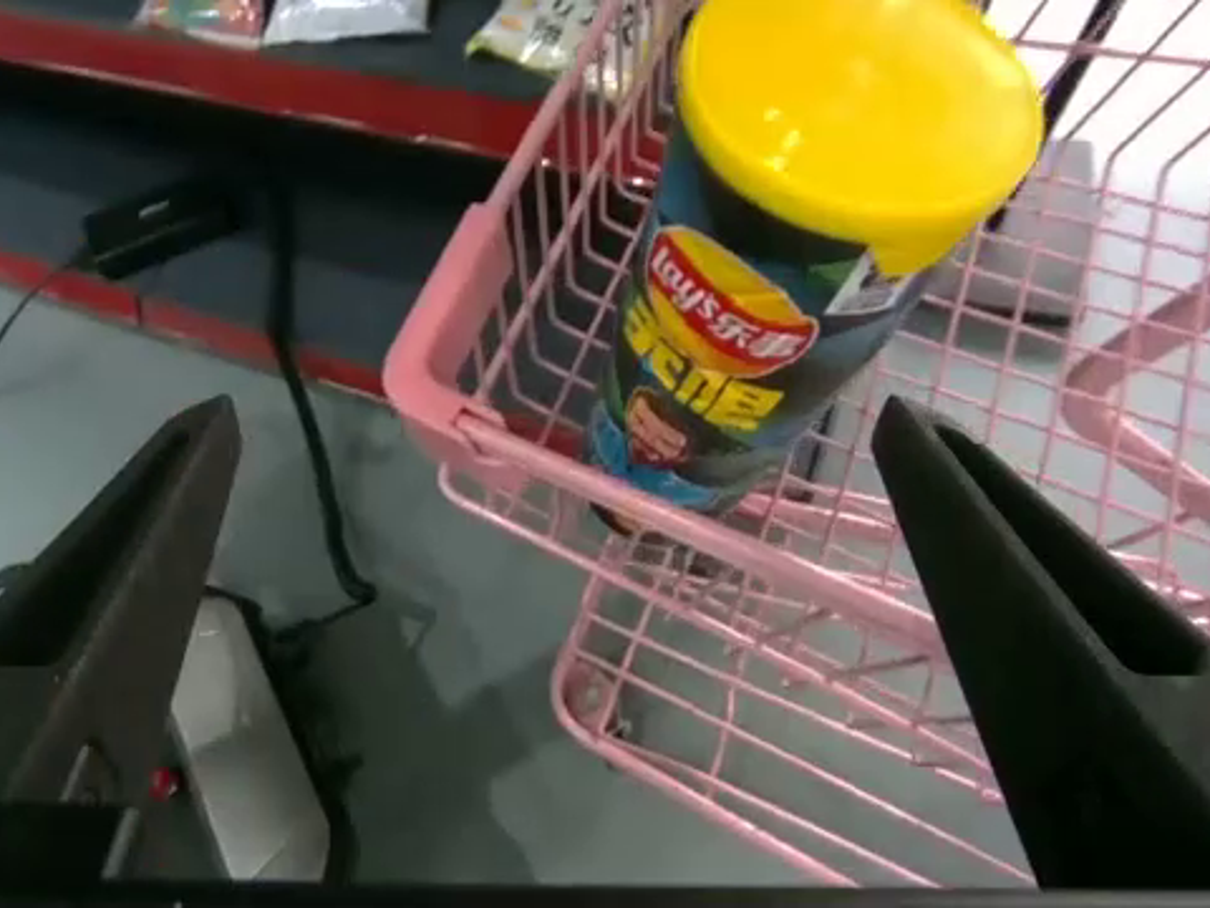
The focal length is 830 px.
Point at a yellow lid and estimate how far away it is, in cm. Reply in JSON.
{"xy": [858, 102], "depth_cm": 15.1}
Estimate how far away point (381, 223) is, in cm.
103.2
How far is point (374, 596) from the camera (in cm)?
96.2
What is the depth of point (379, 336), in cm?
98.1
